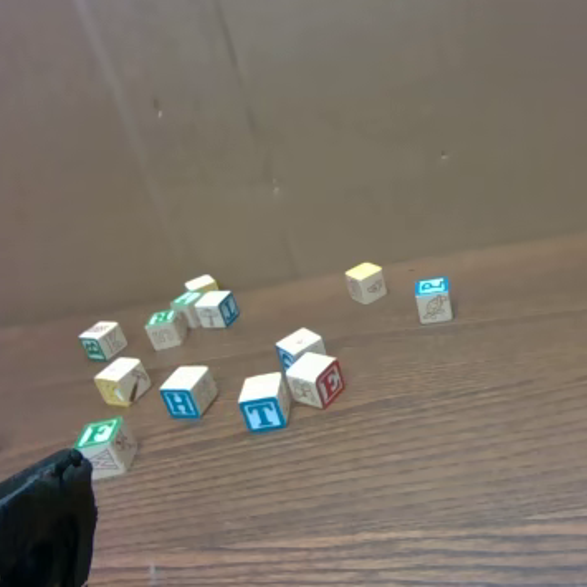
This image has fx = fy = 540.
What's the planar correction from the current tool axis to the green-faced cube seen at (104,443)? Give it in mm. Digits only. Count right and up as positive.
-195, -191
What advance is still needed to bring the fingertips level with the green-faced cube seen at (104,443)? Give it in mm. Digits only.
229
